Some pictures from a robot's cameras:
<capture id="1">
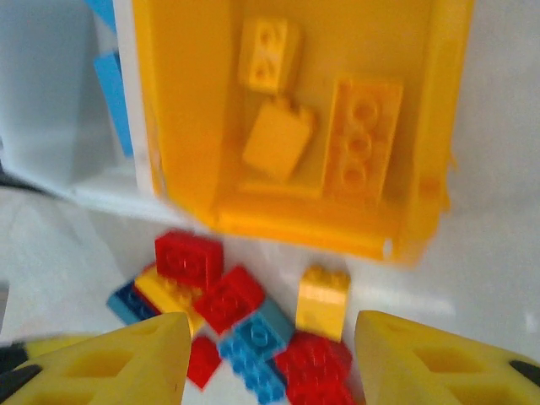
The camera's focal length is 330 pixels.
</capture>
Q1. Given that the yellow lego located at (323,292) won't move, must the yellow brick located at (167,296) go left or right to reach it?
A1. Right.

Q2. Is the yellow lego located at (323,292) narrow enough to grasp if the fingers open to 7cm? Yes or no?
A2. Yes.

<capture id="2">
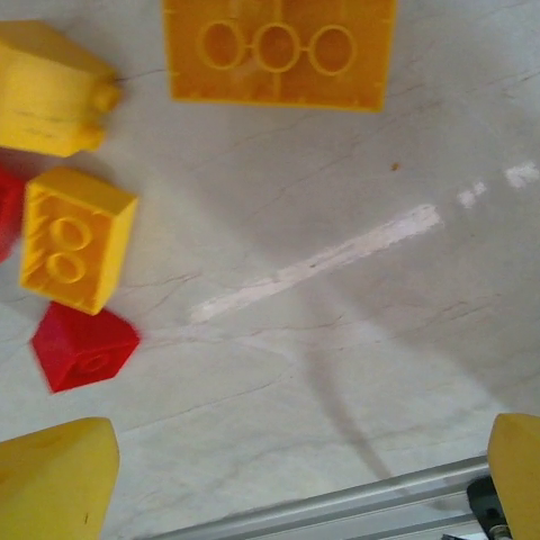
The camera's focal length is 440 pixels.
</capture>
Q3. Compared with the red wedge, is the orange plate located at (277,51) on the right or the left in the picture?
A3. Right.

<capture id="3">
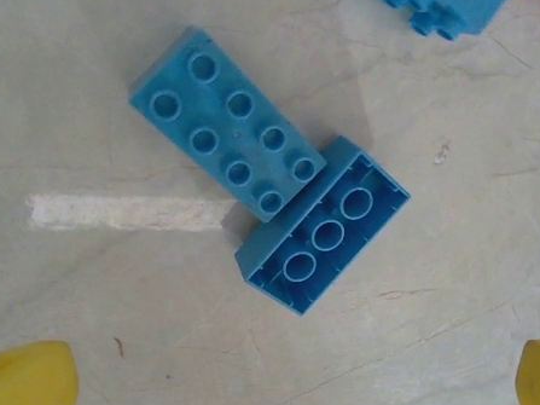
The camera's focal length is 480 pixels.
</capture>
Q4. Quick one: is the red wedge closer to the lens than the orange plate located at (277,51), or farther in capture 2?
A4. Farther.

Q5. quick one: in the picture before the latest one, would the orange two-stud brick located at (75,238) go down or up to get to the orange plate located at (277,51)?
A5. Up.

